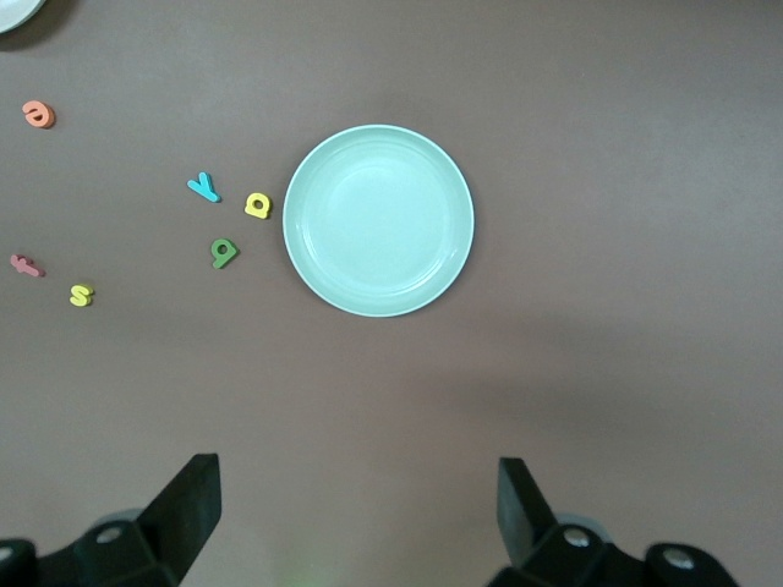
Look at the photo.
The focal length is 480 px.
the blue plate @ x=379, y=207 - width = 19.7cm
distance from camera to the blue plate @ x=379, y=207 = 50.9cm
